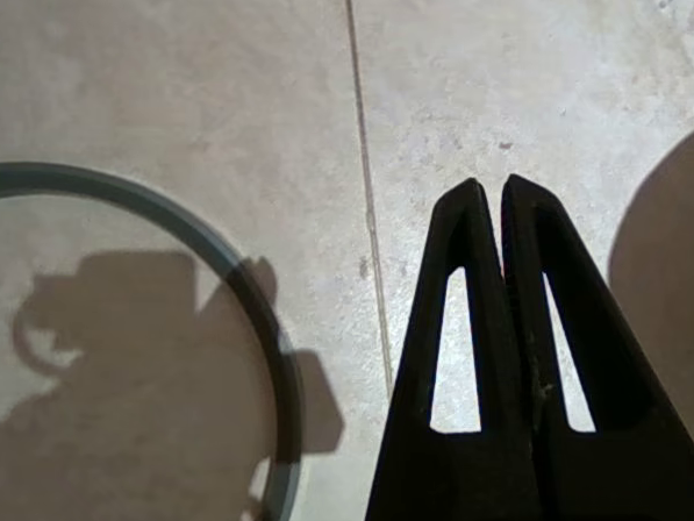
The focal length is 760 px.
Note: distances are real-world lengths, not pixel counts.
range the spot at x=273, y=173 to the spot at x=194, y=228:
48 millimetres
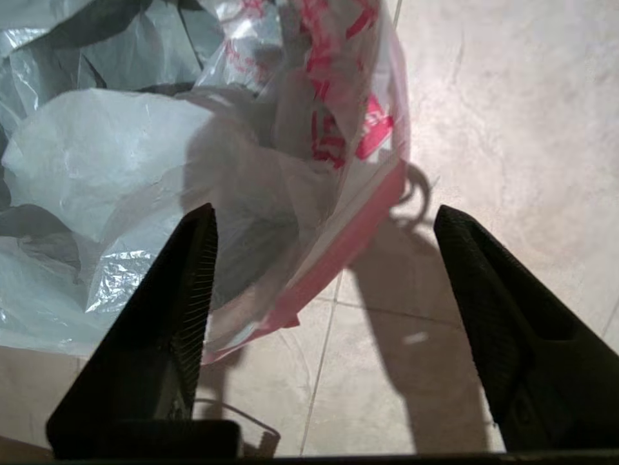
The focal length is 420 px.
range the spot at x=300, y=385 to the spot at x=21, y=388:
378 millimetres
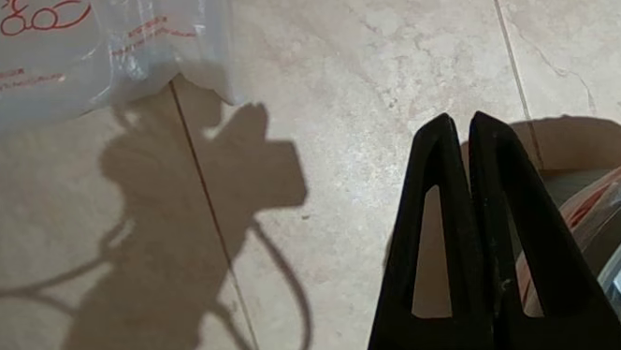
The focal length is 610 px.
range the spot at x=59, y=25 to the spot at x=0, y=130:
97 millimetres
